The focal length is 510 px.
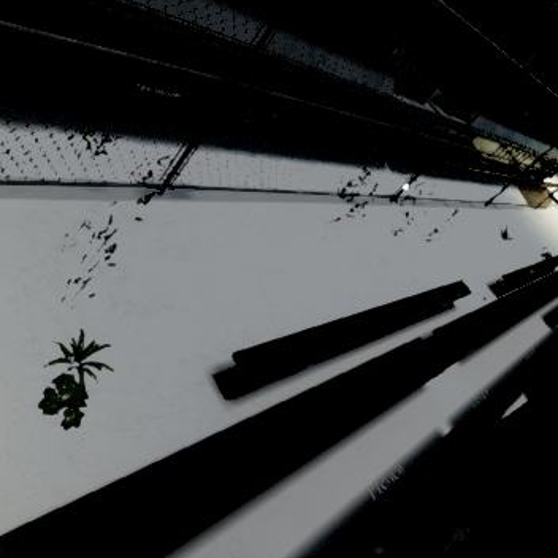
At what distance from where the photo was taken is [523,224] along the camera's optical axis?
14496mm

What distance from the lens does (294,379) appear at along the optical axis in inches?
193

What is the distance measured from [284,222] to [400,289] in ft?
6.71

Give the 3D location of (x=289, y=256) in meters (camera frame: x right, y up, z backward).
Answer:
(0.14, 0.30, -6.13)

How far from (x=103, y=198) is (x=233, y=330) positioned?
1.76 metres

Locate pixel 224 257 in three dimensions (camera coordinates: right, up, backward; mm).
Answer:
(-563, 248, -5383)

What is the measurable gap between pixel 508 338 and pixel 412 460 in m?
4.26

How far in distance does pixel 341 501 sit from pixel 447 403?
241 centimetres

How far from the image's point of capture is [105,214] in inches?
187

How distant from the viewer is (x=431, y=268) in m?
8.46

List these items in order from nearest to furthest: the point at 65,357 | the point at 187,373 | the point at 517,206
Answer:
1. the point at 65,357
2. the point at 187,373
3. the point at 517,206

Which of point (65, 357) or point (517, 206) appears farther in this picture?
point (517, 206)

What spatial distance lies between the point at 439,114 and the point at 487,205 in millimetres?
4872

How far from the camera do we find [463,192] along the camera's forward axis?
12.4m

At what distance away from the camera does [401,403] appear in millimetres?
5658

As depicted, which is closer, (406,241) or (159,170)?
(159,170)

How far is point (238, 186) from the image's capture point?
20.6 ft

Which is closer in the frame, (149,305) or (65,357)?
(65,357)

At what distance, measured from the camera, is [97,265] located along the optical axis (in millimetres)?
4339

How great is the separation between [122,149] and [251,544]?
3.78 metres

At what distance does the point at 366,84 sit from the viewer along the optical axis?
6920mm

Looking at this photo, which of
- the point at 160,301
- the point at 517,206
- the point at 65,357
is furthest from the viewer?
the point at 517,206

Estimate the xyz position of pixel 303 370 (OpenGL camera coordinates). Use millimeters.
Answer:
(252, -858, -5041)
